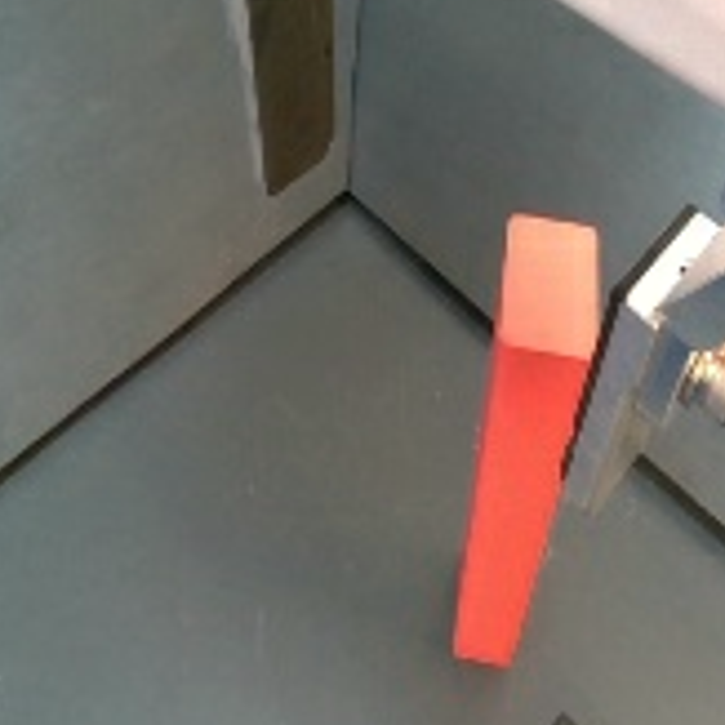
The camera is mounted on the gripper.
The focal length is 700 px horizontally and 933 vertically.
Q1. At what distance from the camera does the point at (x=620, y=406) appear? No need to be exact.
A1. 125 mm.

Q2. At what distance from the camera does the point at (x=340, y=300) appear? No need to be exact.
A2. 406 mm.

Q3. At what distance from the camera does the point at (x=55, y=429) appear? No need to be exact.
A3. 361 mm.

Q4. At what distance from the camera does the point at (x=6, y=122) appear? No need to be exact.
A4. 345 mm.

